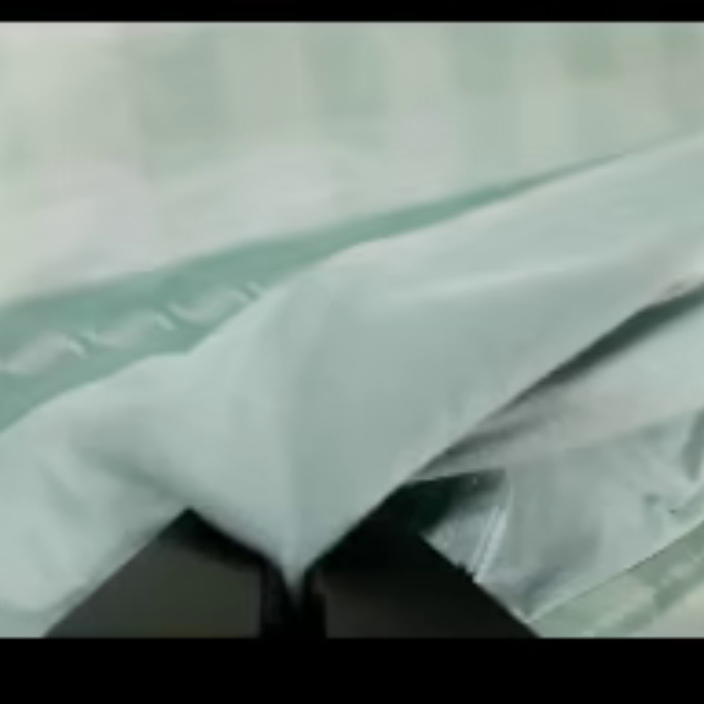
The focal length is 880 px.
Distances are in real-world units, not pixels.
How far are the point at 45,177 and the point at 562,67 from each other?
10.28 inches

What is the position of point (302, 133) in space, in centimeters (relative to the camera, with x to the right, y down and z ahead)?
(-1.9, -8.6, 34.5)

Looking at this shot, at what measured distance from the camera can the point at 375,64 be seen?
36.4cm

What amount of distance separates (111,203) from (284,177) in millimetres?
72

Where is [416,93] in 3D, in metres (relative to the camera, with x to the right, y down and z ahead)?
(0.027, -0.111, 0.377)

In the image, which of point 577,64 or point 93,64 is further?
point 577,64

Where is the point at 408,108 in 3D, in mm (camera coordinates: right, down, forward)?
(24, -104, 375)

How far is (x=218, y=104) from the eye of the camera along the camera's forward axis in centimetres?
32.2

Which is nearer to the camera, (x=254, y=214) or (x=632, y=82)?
(x=254, y=214)

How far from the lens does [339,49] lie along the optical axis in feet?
1.157

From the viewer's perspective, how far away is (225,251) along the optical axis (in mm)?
328

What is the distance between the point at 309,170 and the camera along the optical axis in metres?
0.347

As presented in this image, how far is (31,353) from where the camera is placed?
289 mm

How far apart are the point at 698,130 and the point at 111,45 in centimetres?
34.3

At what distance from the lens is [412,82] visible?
0.376 meters

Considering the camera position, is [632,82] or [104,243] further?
[632,82]

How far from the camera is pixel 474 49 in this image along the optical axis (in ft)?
1.297

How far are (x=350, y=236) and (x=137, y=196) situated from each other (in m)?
0.094

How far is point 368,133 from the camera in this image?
0.364m

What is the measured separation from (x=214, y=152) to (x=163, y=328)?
0.068 m

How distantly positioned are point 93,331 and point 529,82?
0.240 metres
